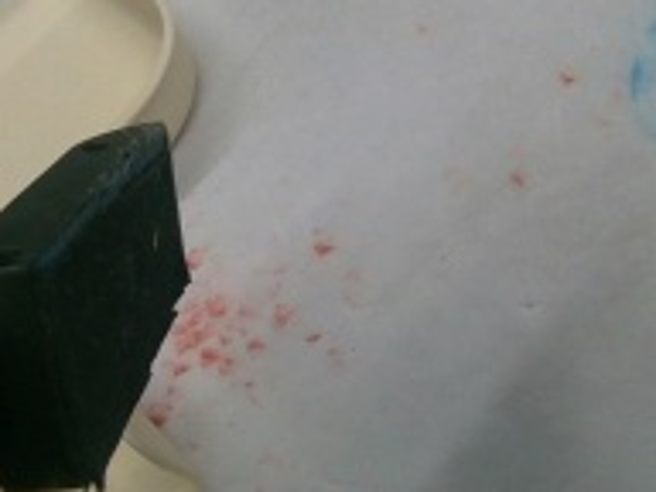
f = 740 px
distance camera pixel <155, 411>
16.3 cm
Give me the depth of pixel <377, 213>.
16.8 cm
If you measured from the camera, would pixel <39, 227> or pixel <302, 158> be closer?
Pixel <39, 227>
